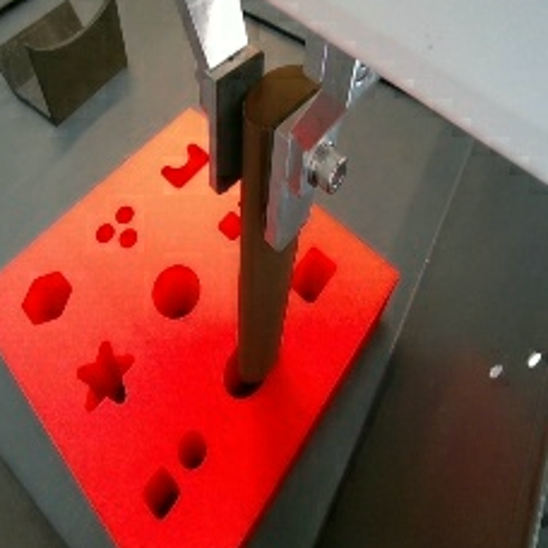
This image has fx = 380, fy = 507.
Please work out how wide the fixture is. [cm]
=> 14.6 cm
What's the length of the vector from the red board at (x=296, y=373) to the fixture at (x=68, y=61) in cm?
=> 36.9 cm
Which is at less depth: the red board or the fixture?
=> the red board
